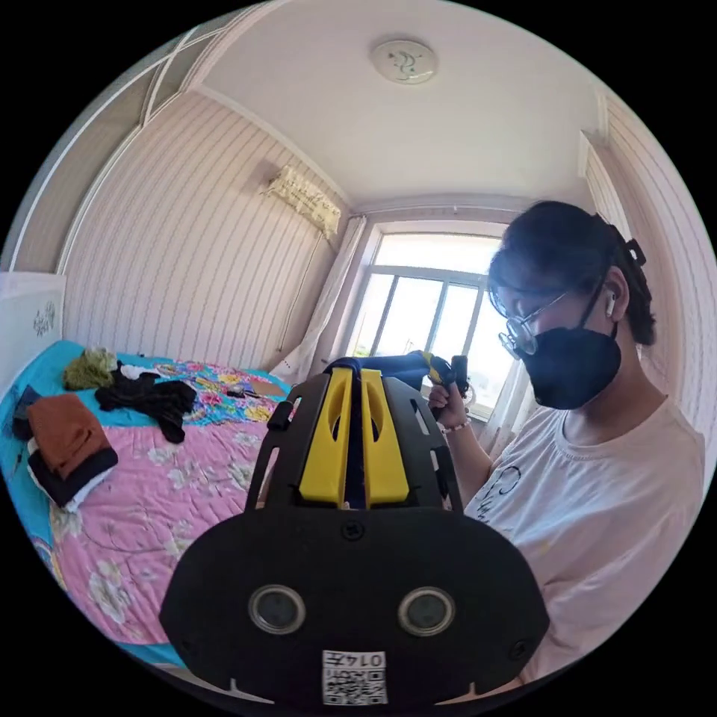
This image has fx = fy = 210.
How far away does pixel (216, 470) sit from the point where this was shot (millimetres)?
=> 670 millimetres
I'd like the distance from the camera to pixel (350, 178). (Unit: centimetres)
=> 210.4 centimetres
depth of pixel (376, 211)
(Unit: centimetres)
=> 255.1 centimetres
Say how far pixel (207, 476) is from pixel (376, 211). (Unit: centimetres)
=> 338.7 centimetres
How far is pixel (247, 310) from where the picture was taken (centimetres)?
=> 209.3 centimetres
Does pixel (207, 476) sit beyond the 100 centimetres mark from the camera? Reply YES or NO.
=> NO
